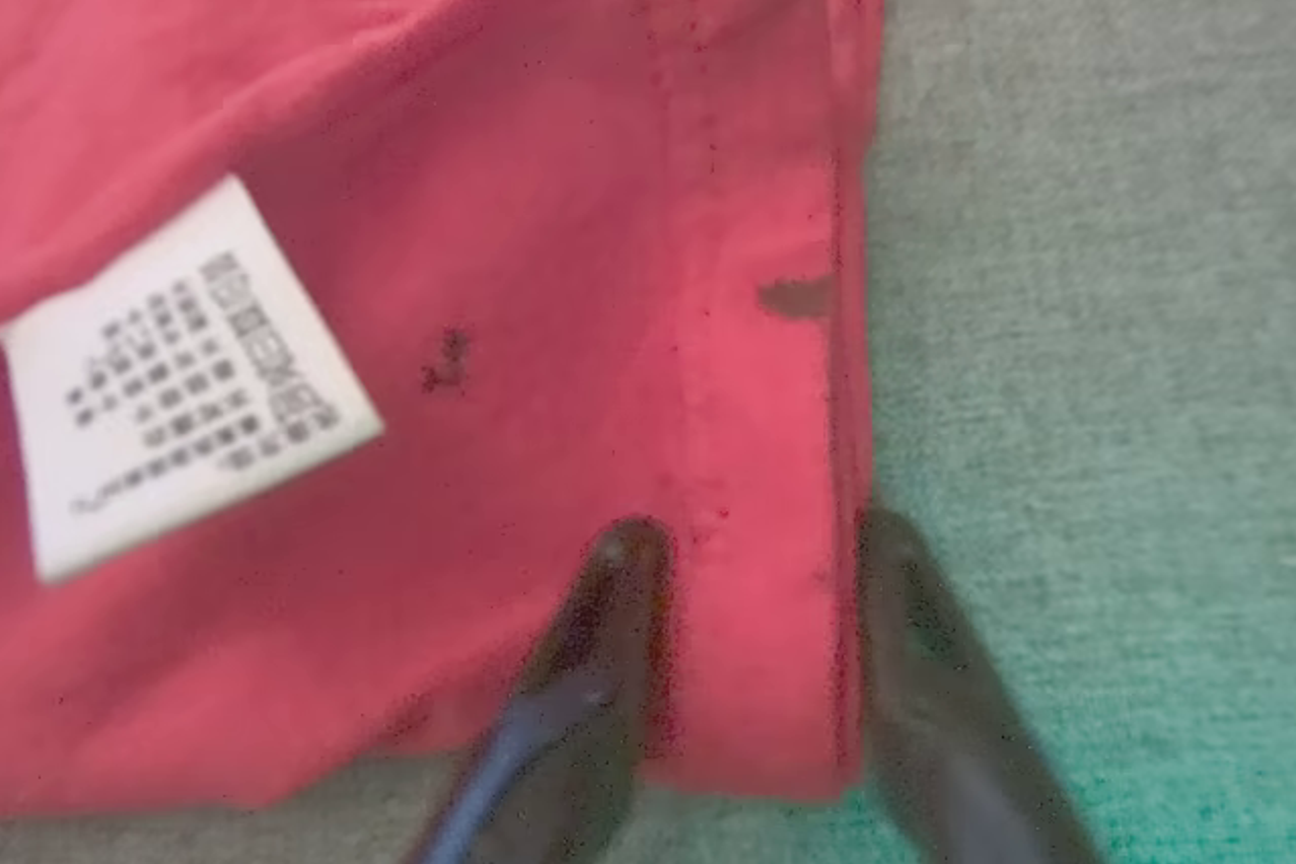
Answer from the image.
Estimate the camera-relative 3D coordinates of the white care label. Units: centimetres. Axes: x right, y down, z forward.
-4.4, -0.6, 7.8

